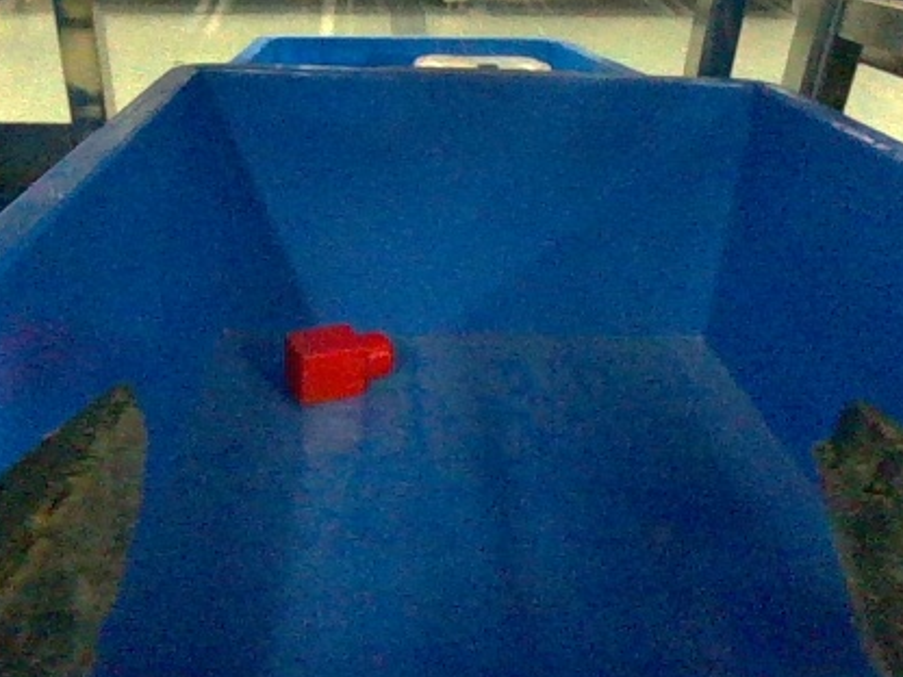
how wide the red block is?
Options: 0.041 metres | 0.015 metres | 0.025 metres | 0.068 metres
0.041 metres
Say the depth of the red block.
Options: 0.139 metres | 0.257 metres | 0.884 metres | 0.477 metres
0.477 metres
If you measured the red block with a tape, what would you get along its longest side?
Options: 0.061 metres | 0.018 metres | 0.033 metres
0.061 metres
